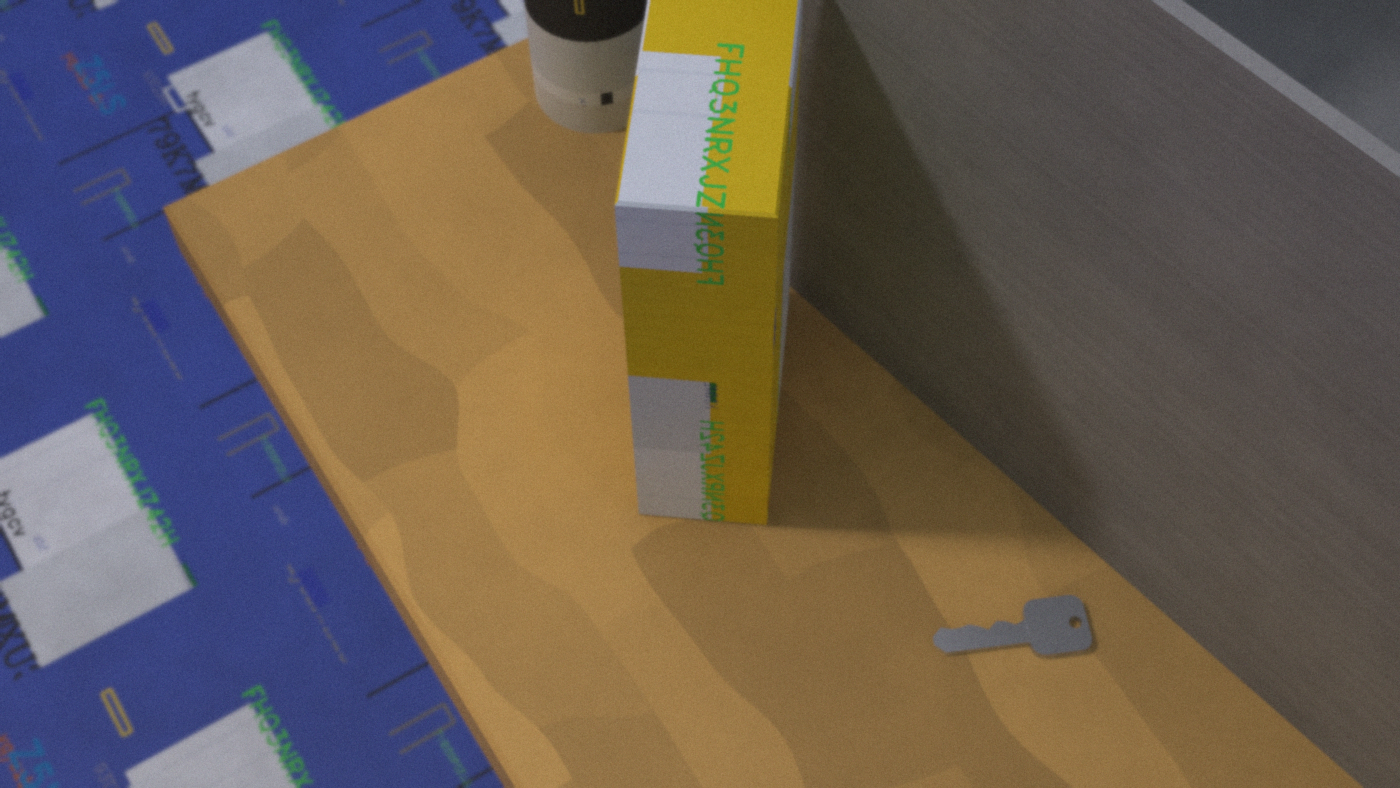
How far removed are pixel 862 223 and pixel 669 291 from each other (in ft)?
0.35

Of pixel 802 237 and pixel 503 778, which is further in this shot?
pixel 802 237

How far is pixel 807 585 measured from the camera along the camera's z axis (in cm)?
60.1

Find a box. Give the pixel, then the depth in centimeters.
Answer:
(708,250), 49.2 centimeters

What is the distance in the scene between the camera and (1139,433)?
0.54 meters

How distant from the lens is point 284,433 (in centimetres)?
141.2

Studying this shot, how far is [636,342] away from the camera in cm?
53.1

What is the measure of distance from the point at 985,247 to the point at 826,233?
3.16 inches

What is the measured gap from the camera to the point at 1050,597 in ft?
1.95

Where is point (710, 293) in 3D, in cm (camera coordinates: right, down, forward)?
(0.3, -2.6, 50.7)

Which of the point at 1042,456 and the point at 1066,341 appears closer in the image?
the point at 1066,341

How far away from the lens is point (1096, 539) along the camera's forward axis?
0.60 meters

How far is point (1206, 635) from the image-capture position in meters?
0.58

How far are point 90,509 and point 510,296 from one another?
0.82m

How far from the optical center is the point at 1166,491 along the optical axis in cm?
55.1

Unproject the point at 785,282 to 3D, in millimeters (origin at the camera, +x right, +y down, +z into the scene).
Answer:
(26, -34, 595)

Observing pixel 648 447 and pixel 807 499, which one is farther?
pixel 807 499

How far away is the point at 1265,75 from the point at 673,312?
16.7 cm
